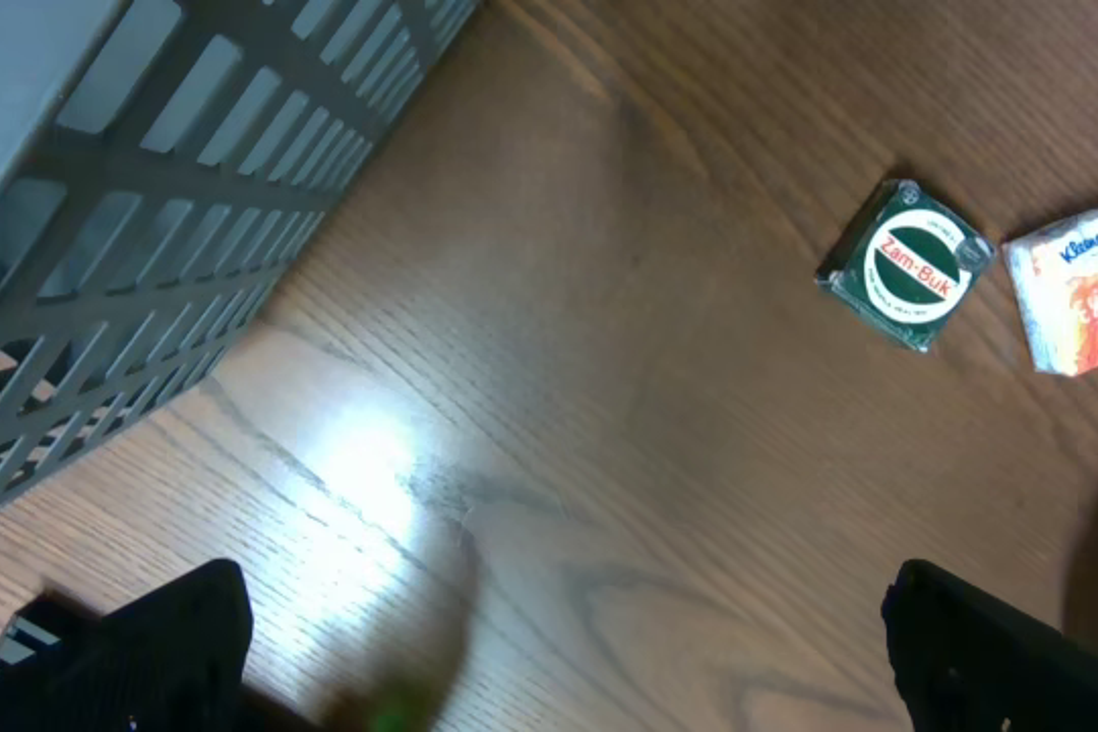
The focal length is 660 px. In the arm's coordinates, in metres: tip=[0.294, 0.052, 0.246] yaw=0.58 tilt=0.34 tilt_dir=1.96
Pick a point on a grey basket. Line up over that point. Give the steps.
Grey basket: pixel (90, 287)
Spot straight below the gripper: (527, 371)
Offset right in the image ≈ -0.104 m
Offset up in the image ≈ 0.043 m
Image right, in the arm's axes = (cos(yaw), sin(yaw)) = (cos(0.58), sin(0.58)) = (0.836, 0.548)
Image up, in the arm's axes = (-sin(yaw), cos(yaw)) = (-0.548, 0.836)
Move = offset right * image right + offset up * image up = -0.104 * (0.836, 0.548) + 0.043 * (-0.548, 0.836) = (-0.111, -0.021) m
New position = tip + move = (0.294, 0.052) + (-0.111, -0.021) = (0.183, 0.031) m
Distance to move = sqrt((-0.111)^2 + (-0.021)^2) = 0.113 m
Already lined up (within 0.02 m)? 0.113 >= 0.02, so no
